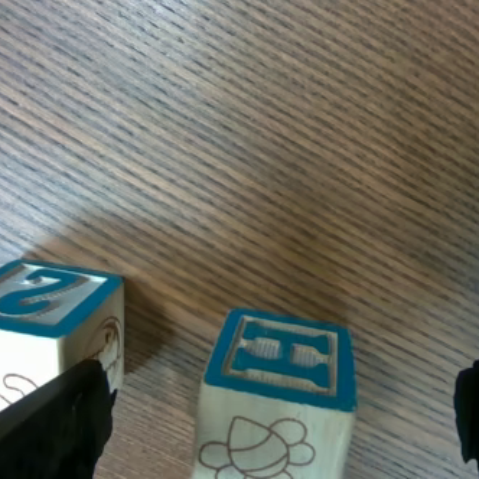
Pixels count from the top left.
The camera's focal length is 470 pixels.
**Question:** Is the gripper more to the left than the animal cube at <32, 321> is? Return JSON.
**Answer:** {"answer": false}

